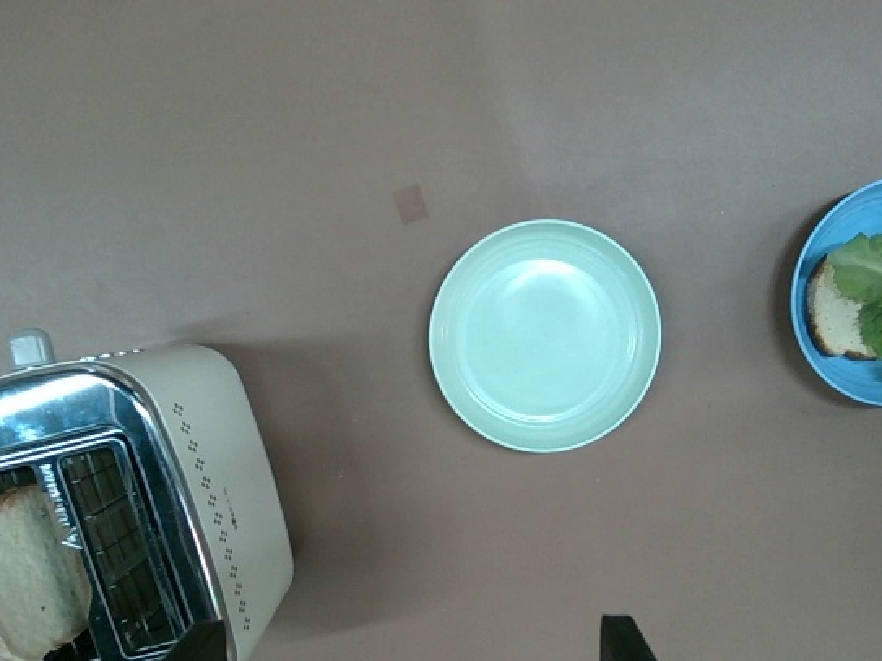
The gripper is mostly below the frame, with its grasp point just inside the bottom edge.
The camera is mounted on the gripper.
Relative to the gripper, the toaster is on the left.
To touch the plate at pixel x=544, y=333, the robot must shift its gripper 0.086 m right, 0.080 m up and 0.398 m forward.
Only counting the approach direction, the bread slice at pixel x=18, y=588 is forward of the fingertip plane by 0.203 m.
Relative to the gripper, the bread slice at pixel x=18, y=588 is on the left.
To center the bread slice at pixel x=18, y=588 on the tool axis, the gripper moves 0.254 m left and 0.073 m down.
